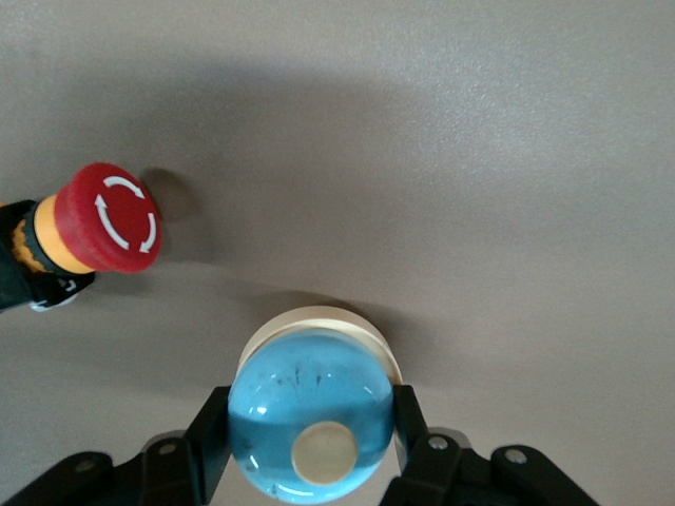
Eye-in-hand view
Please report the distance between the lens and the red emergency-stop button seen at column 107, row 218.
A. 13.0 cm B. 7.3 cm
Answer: A.
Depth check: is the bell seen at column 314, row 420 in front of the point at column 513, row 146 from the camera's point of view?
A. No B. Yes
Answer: B.
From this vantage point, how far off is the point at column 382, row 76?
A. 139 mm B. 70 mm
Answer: A.
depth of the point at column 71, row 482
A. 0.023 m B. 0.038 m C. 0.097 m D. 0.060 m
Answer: C.
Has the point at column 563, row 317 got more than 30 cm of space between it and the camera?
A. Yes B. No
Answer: B.
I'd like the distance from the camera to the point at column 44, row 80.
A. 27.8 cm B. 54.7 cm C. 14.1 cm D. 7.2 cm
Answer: C.
